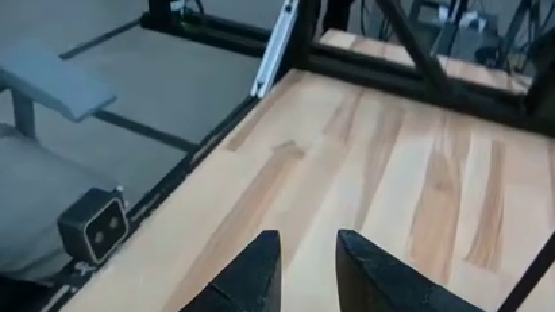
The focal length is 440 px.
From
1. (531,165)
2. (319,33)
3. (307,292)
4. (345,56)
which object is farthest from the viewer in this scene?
(319,33)

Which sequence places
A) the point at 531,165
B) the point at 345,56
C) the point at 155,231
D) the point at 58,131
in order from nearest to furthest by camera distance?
the point at 155,231
the point at 531,165
the point at 345,56
the point at 58,131

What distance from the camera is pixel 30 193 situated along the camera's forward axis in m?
0.647

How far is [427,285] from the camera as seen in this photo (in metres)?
0.075

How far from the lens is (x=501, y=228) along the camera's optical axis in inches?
17.55

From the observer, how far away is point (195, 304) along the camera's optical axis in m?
0.067

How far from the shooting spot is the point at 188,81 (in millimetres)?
2459

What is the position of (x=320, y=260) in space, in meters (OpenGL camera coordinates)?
(0.039, -0.094, -0.394)

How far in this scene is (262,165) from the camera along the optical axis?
1.630ft

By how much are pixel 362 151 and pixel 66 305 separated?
355 mm

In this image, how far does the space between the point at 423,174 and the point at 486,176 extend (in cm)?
7.8

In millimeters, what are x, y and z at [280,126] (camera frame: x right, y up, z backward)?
(3, 37, -565)

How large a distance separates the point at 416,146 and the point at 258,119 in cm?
20.2

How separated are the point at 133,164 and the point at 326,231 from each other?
1578mm

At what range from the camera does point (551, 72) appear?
56.6 centimetres

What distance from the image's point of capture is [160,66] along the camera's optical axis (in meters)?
2.586

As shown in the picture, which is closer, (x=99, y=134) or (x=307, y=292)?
(x=307, y=292)

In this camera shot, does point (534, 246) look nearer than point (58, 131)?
Yes

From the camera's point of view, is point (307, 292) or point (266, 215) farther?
point (266, 215)

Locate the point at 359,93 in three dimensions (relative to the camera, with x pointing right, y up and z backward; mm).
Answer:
(121, 90, -653)

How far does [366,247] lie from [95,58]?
279.9 centimetres

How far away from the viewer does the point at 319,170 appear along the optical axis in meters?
0.499

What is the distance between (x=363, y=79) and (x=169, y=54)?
2.258 meters
